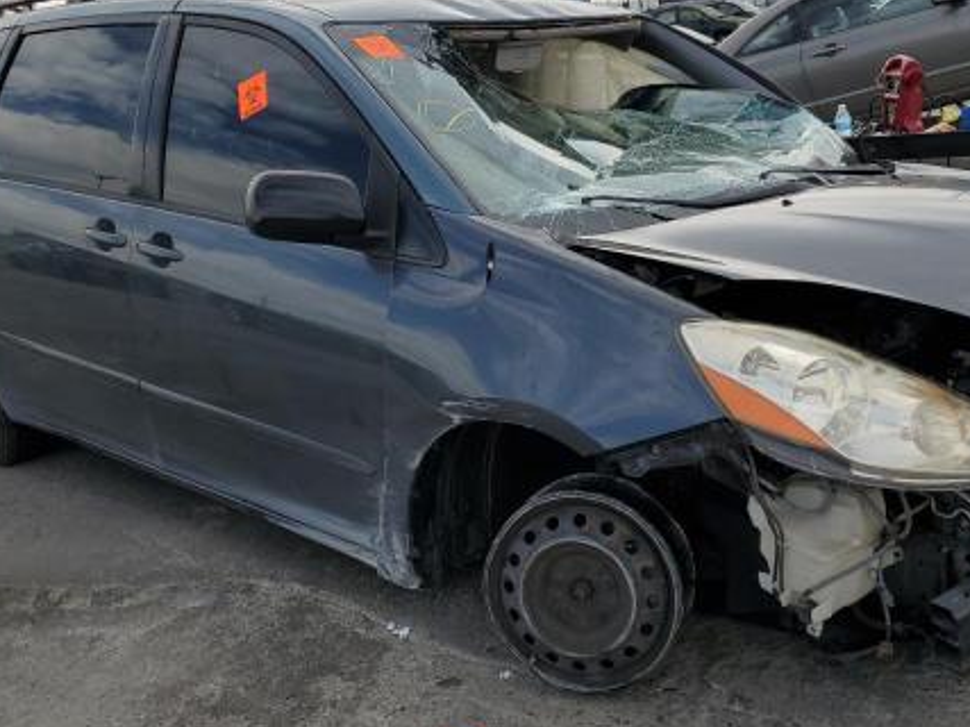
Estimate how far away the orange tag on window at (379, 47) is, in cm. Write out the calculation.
Opposite edges: (353, 43), (403, 48)
True size ≈ 14.1 cm
Apparent size = √((403 - 353)² + (48 - 43)²) = 50 px
Focal length ≈ 1200 px
Depth = focal length × true size / apparent size = 1200 × 14.1 / 50 = 338.4 cm
